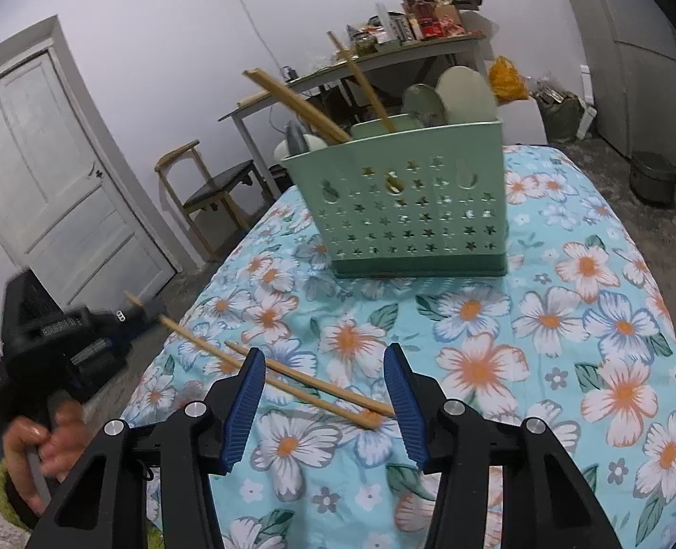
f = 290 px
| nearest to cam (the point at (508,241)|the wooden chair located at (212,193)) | The point at (508,241) |
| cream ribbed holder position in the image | Not visible |
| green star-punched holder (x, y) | (420,215) |
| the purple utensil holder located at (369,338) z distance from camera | Not in the image |
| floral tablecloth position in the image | (562,348) |
